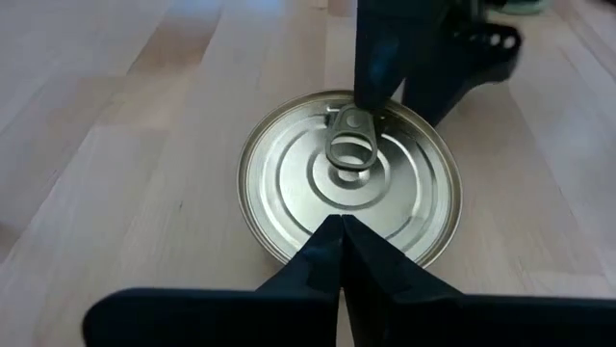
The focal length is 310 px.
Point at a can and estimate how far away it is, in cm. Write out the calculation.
Position in the image: (400, 196)
Opposite edges: (238, 174), (460, 180)
Apparent span = √((460 - 238)² + (180 - 174)²) = 222 px
Actual span ≈ 8.8 cm
Depth = focal length · actual span / apparent span = 310 · 8.8 / 222 = 12.3 cm
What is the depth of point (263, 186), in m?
0.121
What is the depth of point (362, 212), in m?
0.118
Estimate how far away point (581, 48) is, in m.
0.225
